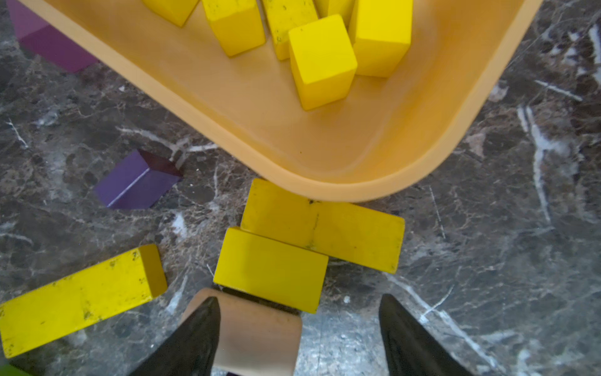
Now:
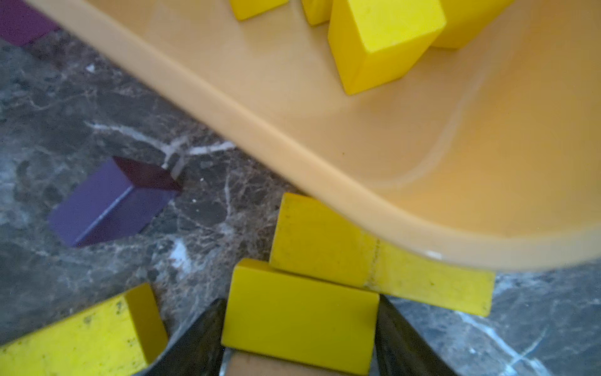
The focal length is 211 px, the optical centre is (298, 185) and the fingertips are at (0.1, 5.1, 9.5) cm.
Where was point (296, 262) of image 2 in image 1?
[259, 227]
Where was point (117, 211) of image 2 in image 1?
[138, 186]
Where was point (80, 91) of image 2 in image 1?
[113, 104]
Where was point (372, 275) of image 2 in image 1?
[312, 239]
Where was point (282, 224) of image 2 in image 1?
[250, 199]
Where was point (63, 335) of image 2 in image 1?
[95, 274]
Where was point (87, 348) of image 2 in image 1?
[111, 284]
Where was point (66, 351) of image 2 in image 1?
[96, 285]
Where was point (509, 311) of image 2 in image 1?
[423, 273]
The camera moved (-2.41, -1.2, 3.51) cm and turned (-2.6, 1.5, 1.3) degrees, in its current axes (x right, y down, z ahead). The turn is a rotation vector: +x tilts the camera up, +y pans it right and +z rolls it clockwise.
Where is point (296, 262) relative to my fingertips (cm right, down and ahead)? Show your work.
Same point in image 1: (259, 227)
Lens distortion: small
Corrected for the turn = (259, 227) rotated by (2.6, -1.5, -1.3) degrees = (254, 218)
Shift in y = 218 − 262 = -44 px
Pixels from centre = 218 − 185 = 33 px
Depth = (focal length × move down − pixels from centre × move ahead) ÷ shift = (211 × (-1.2) − 33 × 3.51) ÷ (-44) = (-253.2 − 115.83) ÷ (-44) = -369.03 ÷ (-44) = 8.4 cm
Right of the camera ≈ -0.1 cm
Down from the camera ≈ 2.8 cm
From the fingertips = (right, down, depth) − fingertips = (-0.1, 2.8, 8.4) − (0.1, 5.1, 9.5) = (-0.2, -2.3, -1.1) cm
Between the fingers? no
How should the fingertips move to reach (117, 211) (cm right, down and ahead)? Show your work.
Same point in image 1: (138, 186)
Lens distortion: small
Corrected for the turn = (138, 186) rotated by (2.6, -1.5, -1.3) degrees = (129, 180)
Shift in y = 180 − 211 = -31 px
Pixels from centre = 180 − 185 = -5 px
Depth = (focal length × move down − pixels from centre × move ahead) ÷ shift = (211 × (-1.2) − (-5) × 3.51) ÷ (-31) = (-253.2 − (-17.55)) ÷ (-31) = -235.65 ÷ (-31) = 7.6 cm
Right of the camera = (x − centre x) × depth ÷ focal length = (117 − 298) × 7.6 ÷ 211 = -6.5 cm
Down from the camera = (y − centre y) × depth ÷ focal length = (211 − 185) × 7.6 ÷ 211 = 0.9 cm
From the fingertips = (right, down, depth) − fingertips = (-6.5, 0.9, 7.6) − (0.1, 5.1, 9.5) = (-6.6, -4.2, -1.9) cm
Between the fingers? no
